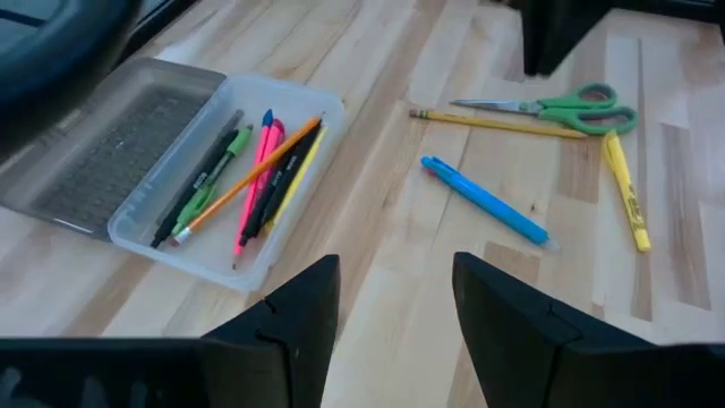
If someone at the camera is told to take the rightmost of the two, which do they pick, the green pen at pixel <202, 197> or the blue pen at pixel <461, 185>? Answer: the blue pen
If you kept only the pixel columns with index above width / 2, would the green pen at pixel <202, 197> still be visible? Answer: no
